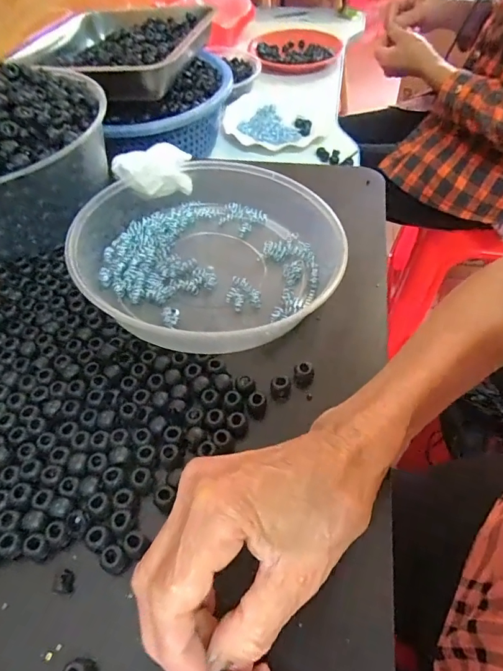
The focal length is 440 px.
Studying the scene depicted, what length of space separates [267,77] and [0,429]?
0.88 metres

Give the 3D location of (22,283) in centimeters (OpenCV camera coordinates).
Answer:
(-20.9, -4.8, 40.4)

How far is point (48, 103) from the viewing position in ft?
1.33

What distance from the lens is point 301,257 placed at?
415 millimetres

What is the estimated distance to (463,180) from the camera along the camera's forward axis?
77.9 centimetres

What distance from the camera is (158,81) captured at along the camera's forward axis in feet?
1.81

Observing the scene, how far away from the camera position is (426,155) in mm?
814

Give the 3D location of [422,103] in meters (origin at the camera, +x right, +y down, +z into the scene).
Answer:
(0.361, -0.489, 0.935)

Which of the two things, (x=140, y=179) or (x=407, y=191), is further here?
(x=407, y=191)

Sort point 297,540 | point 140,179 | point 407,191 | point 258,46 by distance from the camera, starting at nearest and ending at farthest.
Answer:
point 297,540, point 140,179, point 407,191, point 258,46

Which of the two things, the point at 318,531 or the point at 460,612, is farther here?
the point at 460,612

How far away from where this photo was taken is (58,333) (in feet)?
1.20

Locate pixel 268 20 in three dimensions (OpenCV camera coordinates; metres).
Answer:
(0.044, -0.804, 1.131)

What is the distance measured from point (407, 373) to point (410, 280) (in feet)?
2.70

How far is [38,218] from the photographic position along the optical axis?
407 millimetres

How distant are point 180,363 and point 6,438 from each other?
0.13m

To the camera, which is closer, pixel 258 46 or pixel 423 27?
pixel 423 27

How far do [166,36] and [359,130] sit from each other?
1.589ft

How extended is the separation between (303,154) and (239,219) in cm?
34.2

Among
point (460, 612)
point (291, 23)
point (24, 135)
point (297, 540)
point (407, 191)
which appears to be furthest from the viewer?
point (291, 23)

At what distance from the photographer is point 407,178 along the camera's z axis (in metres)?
0.84

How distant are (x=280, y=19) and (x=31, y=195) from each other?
1044 millimetres

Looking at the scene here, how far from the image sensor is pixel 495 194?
76.8 centimetres
